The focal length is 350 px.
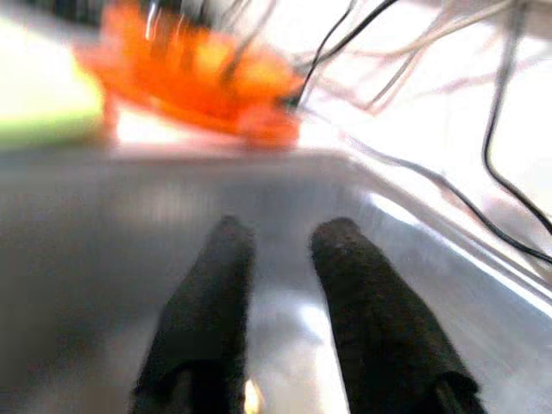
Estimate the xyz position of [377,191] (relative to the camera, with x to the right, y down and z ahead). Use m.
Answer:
(0.102, -0.012, 0.339)

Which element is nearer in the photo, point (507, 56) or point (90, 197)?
point (90, 197)

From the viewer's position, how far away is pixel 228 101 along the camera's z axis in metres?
0.304

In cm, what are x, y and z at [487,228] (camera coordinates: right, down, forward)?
(21.3, 2.4, 33.9)

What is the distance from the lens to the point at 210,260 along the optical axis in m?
0.078

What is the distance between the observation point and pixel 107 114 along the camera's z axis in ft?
0.859

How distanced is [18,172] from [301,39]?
1.519 feet

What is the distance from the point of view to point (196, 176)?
0.825 feet

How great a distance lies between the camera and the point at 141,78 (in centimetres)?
31.2

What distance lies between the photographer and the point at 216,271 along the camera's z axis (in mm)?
75

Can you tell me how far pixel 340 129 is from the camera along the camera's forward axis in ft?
1.532

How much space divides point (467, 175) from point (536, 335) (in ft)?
0.581

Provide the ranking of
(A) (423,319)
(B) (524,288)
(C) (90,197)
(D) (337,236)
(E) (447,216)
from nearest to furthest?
1. (A) (423,319)
2. (D) (337,236)
3. (C) (90,197)
4. (B) (524,288)
5. (E) (447,216)

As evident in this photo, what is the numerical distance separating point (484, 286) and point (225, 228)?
0.922 ft

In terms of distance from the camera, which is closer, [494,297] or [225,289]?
[225,289]

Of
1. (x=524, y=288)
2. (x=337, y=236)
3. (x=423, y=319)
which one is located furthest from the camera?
(x=524, y=288)

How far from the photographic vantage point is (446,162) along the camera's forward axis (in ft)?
1.309

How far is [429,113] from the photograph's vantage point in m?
0.410

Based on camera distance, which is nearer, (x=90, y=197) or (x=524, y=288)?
(x=90, y=197)

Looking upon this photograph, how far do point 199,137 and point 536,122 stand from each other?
0.322 m

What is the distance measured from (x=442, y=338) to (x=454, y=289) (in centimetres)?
27.7

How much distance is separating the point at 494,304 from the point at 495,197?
126mm

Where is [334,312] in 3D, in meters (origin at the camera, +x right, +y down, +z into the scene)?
(0.014, 0.025, 0.079)
